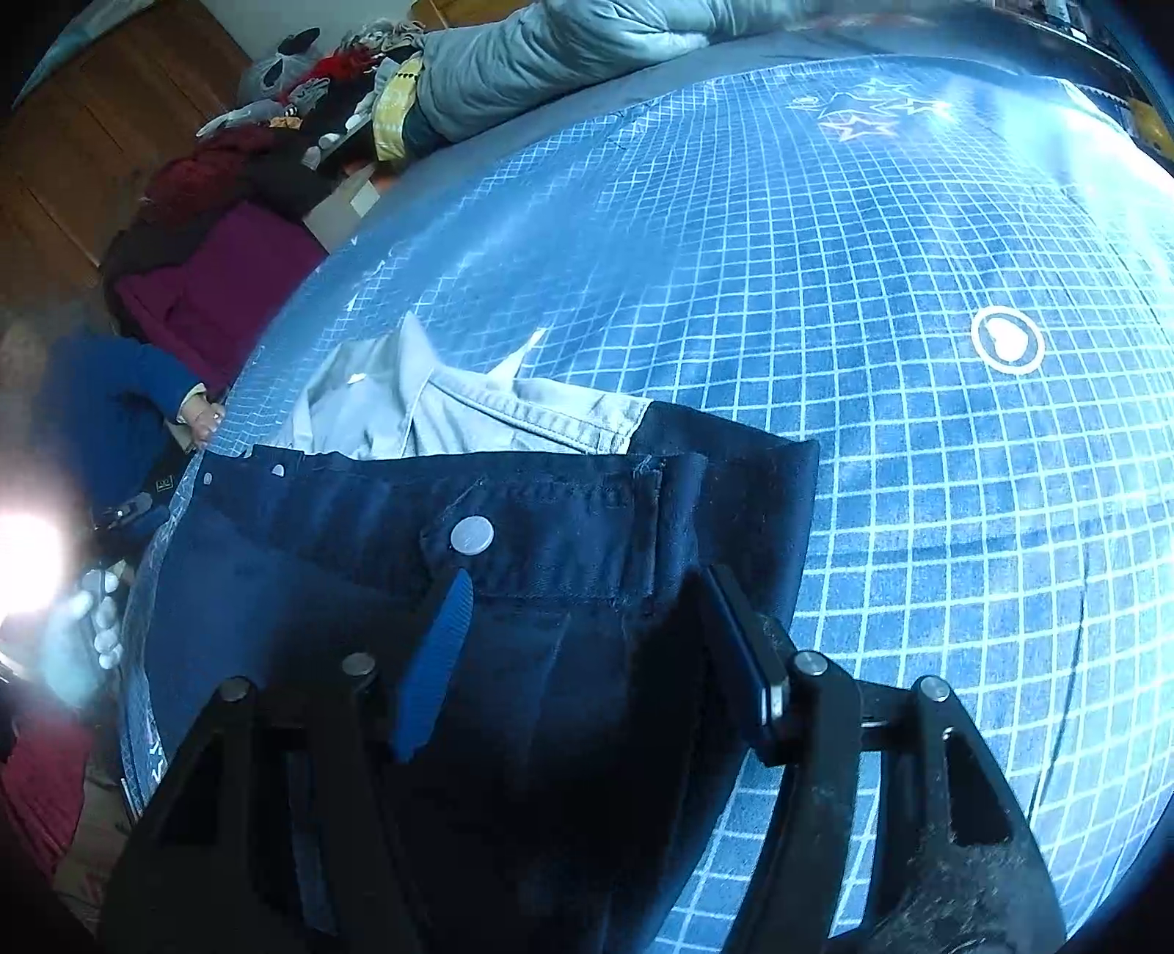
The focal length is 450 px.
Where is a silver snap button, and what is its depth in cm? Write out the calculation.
Pixel: (472, 534)
Endpoints: (458, 552), (487, 518)
Size in the image = sqrt((487 - 458)^2 + (552 - 518)^2) = 45 px
Real size: about 1.5 cm
Distance from the camera = focal length * real size / size in the image = 450 * 1.5 / 45 = 15.0 cm
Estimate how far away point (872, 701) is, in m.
0.06
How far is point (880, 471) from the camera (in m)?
0.12
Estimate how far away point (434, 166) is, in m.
0.74
